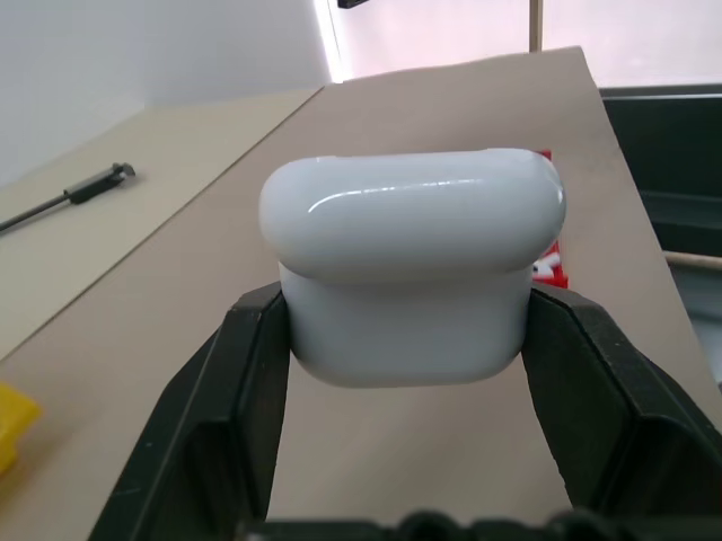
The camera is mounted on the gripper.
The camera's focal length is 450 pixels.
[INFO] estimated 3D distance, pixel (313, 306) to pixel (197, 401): 2.9 centimeters.
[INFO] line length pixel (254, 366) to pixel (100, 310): 28.2 centimeters.
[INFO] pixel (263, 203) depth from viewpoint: 7.5 centimeters.
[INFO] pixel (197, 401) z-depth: 6.3 centimeters.
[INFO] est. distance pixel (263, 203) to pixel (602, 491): 7.0 centimeters.
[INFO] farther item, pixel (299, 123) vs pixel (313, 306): Pixel (299, 123).
